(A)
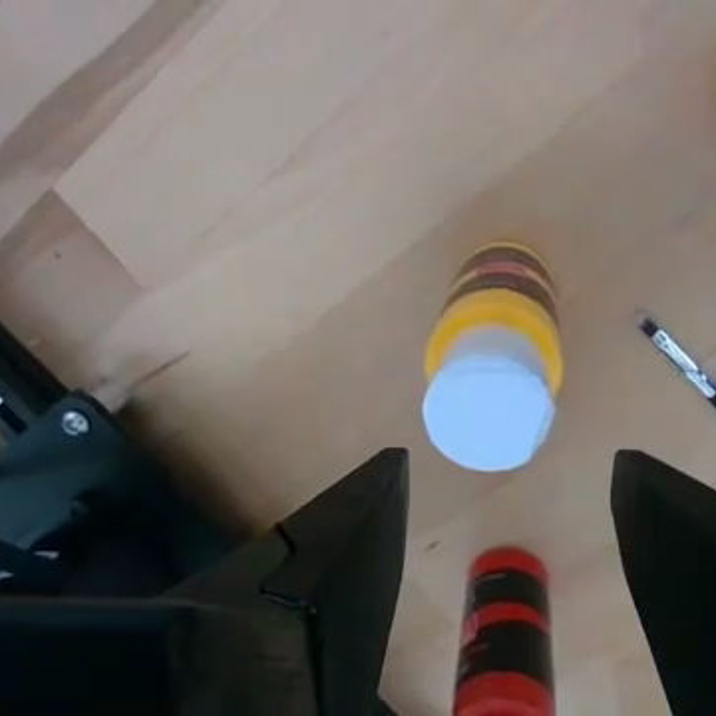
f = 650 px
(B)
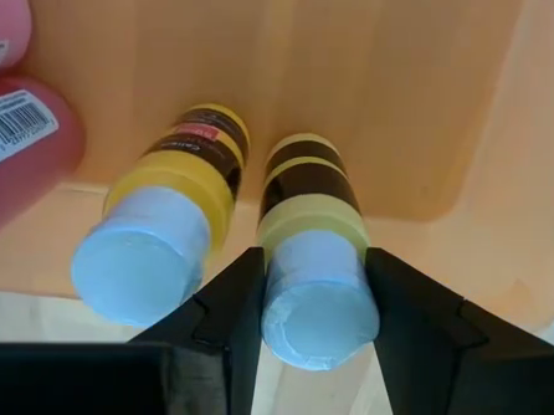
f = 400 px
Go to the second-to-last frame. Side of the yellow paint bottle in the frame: right.
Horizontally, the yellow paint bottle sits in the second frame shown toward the left.
